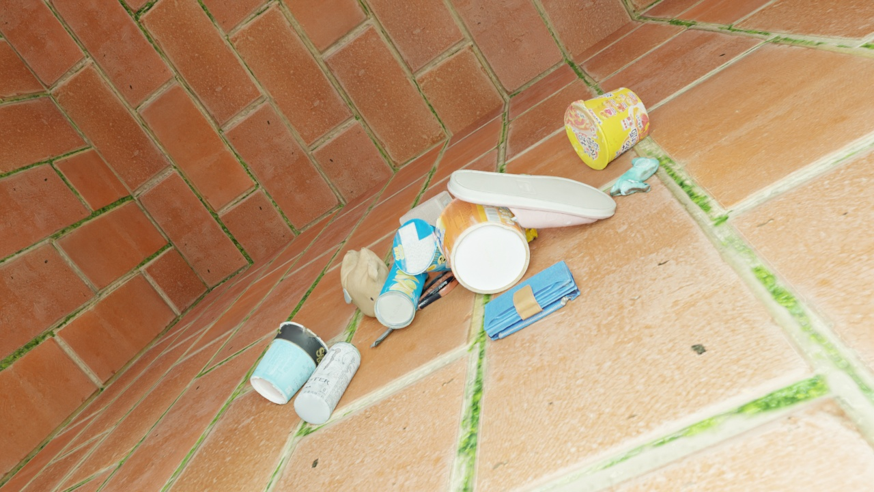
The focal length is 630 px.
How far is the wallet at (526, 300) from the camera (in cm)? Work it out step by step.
Edge pixels: (483, 326), (573, 277)
True size parallel to the image plane: about 13.8 cm
Apparent size = sqrt((573 - 483)^2 + (326 - 277)^2) = 102 px
Distance = focal length * true size / apparent size = 630 * 13.8 / 102 = 85.2 cm
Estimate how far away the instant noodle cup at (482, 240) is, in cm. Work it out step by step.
Edge pixels: (482, 205), (482, 294)
True size parallel to the image plane: about 14.0 cm
Apparent size = 294 - 205 = 89 px
Distance = focal length * true size / apparent size = 630 * 14.0 / 89 = 99.1 cm
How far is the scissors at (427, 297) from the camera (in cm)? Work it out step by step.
Edge pixels: (371, 345), (457, 281)
True size parallel to the image plane: about 19.2 cm
Apparent size = sqrt((457 - 371)^2 + (345 - 281)^2) = 107 px
Distance = focal length * true size / apparent size = 630 * 19.2 / 107 = 113.0 cm
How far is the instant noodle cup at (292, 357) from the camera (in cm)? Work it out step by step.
Edge pixels: (309, 329), (266, 399)
True size parallel to the image plane: about 15.0 cm
Apparent size = sqrt((309 - 266)^2 + (399 - 329)^2) = 82 px
Distance = focal length * true size / apparent size = 630 * 15.0 / 82 = 115.2 cm
